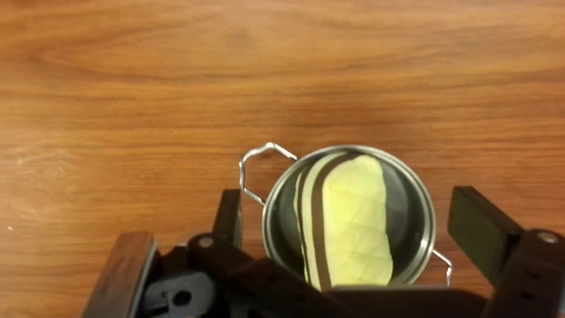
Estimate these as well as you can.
Now determine: the spot at pixel (494, 22) or the spot at pixel (78, 244), which is farther from the camera? spot at pixel (78, 244)
How far off is the spot at pixel (216, 24) from whoever took this picture? Give it in m. 0.24
What depth would a depth sensor at the camera report for the spot at pixel (545, 188)? Give it in m. 0.25
please estimate depth for the spot at pixel (260, 182)
Give it in m. 0.26
i need the depth for the spot at pixel (452, 69)
Give it in m. 0.23
Is the spot at pixel (531, 115) nearer than 0.3 meters to the camera or not? yep
how far the spot at pixel (452, 69) from the spot at pixel (216, 24)
Give it in m. 0.15
